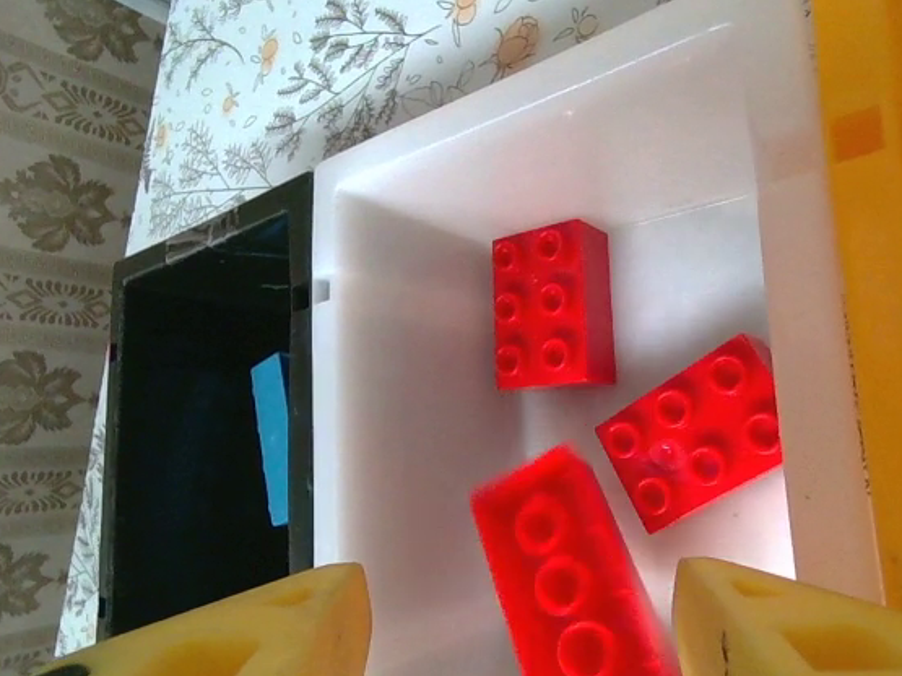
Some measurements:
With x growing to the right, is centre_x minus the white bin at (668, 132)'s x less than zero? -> yes
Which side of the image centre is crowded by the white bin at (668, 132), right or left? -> right
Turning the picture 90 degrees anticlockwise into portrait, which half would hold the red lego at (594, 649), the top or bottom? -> top
